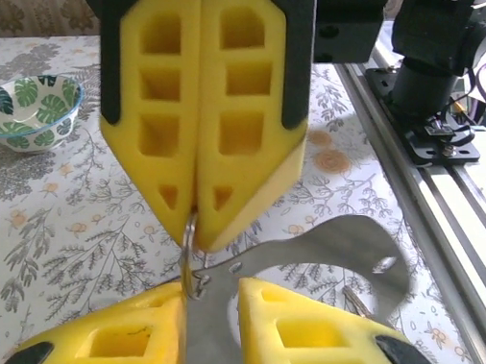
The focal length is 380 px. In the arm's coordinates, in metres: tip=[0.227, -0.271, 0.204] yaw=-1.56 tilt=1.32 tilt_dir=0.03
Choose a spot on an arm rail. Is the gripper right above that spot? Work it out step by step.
Arm rail: pixel (433, 171)
Spot straight below the gripper: below the picture
Gap right in the picture ≈ 0.225 m
Gap up in the picture ≈ 0.246 m
Picture right, in the arm's axes = (cos(yaw), sin(yaw)) = (cos(-1.56), sin(-1.56)) = (0.011, -1.000)
Picture up, in the arm's axes = (-sin(yaw), cos(yaw)) = (1.000, 0.011)
Move = gap right × picture right + gap up × picture up = 0.225 × (0.011, -1.000) + 0.246 × (1.000, 0.011) = (0.248, -0.222) m
Target = tip + move = (0.227, -0.271) + (0.248, -0.222) = (0.475, -0.493) m
Length of the move = √(0.248² + (-0.222)²) = 0.333 m
Lined up (within 0.02 m)? 0.333 ≥ 0.02, so no
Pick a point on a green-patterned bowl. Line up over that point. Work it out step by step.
Green-patterned bowl: pixel (27, 109)
Spot straight below the gripper: below the picture
Gap right in the picture ≈ -0.237 m
Gap up in the picture ≈ 0.348 m
Picture right, in the arm's axes = (cos(yaw), sin(yaw)) = (cos(-1.56), sin(-1.56)) = (0.011, -1.000)
Picture up, in the arm's axes = (-sin(yaw), cos(yaw)) = (1.000, 0.011)
Move = gap right × picture right + gap up × picture up = -0.237 × (0.011, -1.000) + 0.348 × (1.000, 0.011) = (0.345, 0.241) m
Target = tip + move = (0.227, -0.271) + (0.345, 0.241) = (0.572, -0.030) m
Length of the move = √(0.345² + 0.241²) = 0.421 m
Lined up to begin with (within 0.02 m)? 0.421 ≥ 0.02, so no
